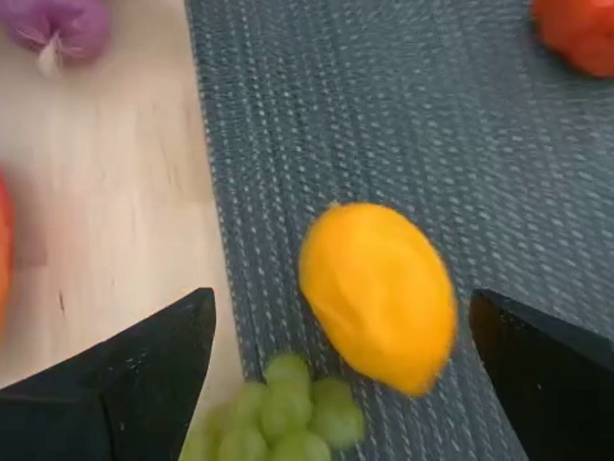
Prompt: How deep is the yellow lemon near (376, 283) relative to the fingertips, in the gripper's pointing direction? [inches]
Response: About 1.4 in

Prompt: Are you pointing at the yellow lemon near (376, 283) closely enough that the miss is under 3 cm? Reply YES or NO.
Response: YES

